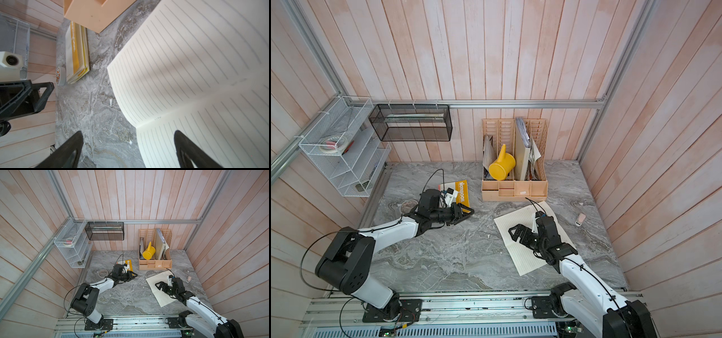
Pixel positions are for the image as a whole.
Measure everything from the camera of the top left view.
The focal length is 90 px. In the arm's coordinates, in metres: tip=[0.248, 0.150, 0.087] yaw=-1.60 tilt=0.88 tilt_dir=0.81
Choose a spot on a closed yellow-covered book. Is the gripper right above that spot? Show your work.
Closed yellow-covered book: pixel (77, 51)
Where the gripper would land: (162, 119)
Gap right in the image ≈ -0.268 m
Gap up in the image ≈ 0.164 m
Image right, in the arm's axes = (cos(yaw), sin(yaw)) = (cos(-1.60), sin(-1.60)) = (-0.029, -1.000)
Image up, in the arm's axes = (-sin(yaw), cos(yaw)) = (1.000, -0.029)
Move = gap right × image right + gap up × image up = -0.268 × (-0.029, -1.000) + 0.164 × (1.000, -0.029) = (0.172, 0.263) m
New position = tip + move = (0.248, 0.150) + (0.172, 0.263) = (0.420, 0.413) m
Distance to move = √(0.172² + 0.263²) = 0.314 m
Lined up (within 0.02 m)? 0.314 ≥ 0.02, so no
